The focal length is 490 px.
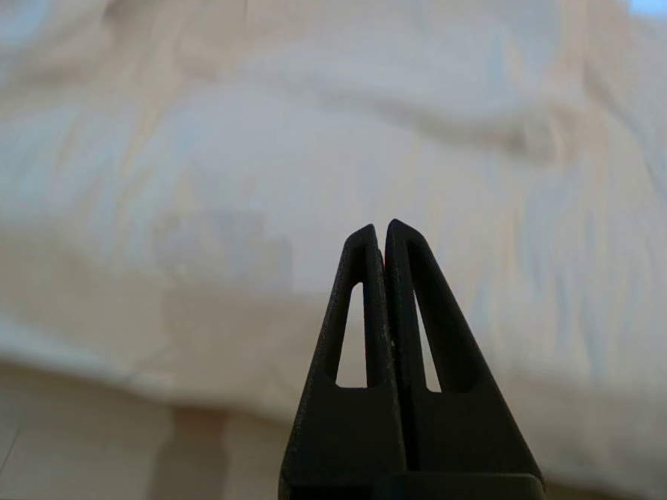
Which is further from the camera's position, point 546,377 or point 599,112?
point 599,112

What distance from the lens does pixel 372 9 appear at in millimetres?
423

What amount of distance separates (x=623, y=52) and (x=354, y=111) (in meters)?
0.381

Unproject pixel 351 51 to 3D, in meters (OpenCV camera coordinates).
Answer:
(0.015, -0.166, 0.413)

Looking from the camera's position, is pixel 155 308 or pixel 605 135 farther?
pixel 605 135

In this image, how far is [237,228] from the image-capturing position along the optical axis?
1.164 feet

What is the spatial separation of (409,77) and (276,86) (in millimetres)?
112

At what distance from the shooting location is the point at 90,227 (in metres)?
0.336

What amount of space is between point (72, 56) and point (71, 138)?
5.5 cm

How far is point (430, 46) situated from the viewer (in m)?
0.424

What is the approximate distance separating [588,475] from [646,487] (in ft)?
0.247

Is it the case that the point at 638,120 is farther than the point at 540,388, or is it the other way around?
the point at 638,120

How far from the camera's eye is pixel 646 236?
436 millimetres

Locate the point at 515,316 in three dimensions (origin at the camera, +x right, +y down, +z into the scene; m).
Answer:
(0.143, 0.053, 0.384)

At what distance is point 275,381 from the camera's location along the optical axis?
45.6 cm

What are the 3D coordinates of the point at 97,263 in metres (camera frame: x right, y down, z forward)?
(-0.168, 0.010, 0.349)

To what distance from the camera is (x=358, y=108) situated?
40.9 centimetres

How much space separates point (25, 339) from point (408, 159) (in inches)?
16.27

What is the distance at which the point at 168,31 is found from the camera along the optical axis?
0.387 meters

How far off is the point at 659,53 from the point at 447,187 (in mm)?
409

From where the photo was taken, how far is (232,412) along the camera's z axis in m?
0.541
